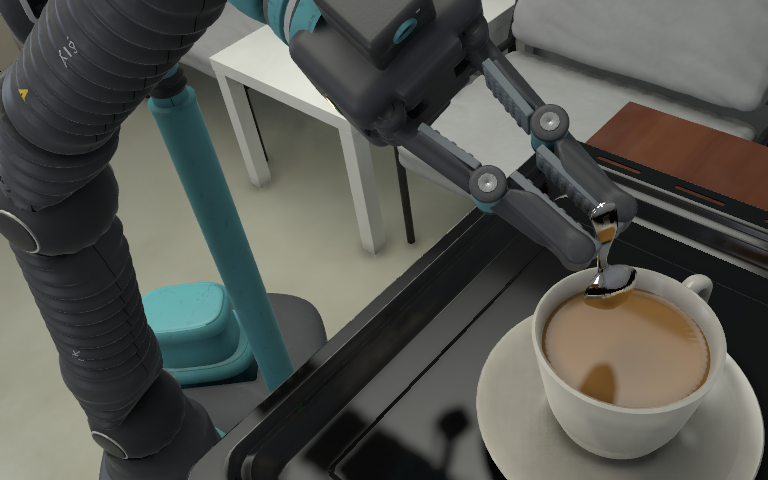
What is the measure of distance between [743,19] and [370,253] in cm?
105.0

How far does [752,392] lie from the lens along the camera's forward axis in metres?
0.410

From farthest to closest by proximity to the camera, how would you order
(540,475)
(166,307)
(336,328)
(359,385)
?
1. (336,328)
2. (166,307)
3. (359,385)
4. (540,475)

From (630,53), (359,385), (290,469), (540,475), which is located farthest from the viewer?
(630,53)

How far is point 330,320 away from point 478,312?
134.8cm

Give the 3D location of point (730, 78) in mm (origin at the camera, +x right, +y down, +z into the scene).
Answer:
(736, -343, 1522)

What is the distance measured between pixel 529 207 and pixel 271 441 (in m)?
0.246

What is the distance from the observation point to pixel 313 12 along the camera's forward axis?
0.287 meters

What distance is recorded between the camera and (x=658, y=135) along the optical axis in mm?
621

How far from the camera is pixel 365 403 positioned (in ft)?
1.520

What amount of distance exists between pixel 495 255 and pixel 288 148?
191.2 cm

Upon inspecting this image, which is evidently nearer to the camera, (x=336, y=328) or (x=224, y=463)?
(x=224, y=463)

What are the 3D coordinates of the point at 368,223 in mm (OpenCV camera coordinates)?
(-41, -44, 1893)

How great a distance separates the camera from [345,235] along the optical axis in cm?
204.7

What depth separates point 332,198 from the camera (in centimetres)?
217.1

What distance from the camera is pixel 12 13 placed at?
1.889 ft

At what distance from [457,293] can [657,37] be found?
1307mm

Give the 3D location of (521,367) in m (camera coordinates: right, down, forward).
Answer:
(0.087, 0.080, 0.452)

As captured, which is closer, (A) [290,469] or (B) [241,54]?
(A) [290,469]

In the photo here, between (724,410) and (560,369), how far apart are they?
0.114 m

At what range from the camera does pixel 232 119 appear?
2.097 metres

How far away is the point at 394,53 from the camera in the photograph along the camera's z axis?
0.277 m

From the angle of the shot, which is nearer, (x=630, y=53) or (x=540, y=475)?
(x=540, y=475)
